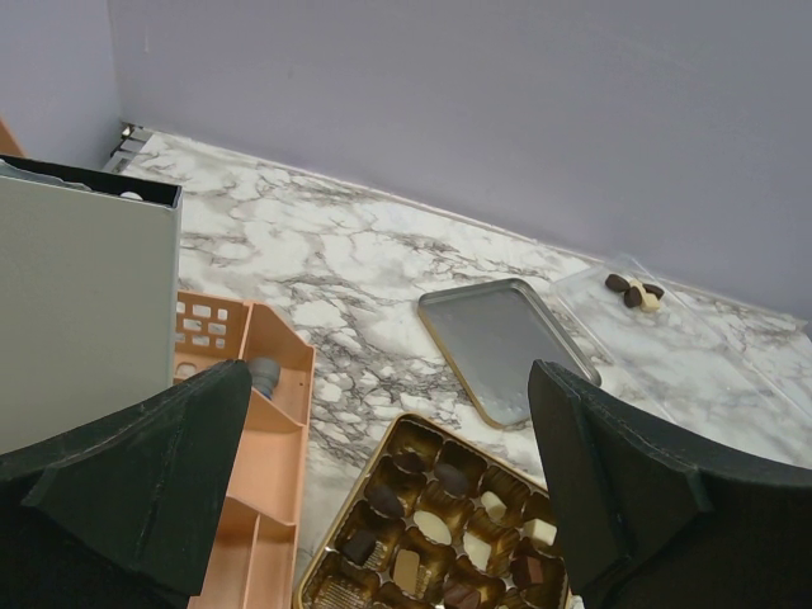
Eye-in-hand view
* **the orange organiser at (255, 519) side-to-side offset from the gripper axis:** 97 mm to the left.
* **the orange organiser forward separation from the gripper tips along the gripper's pointing direction:** 25 mm.
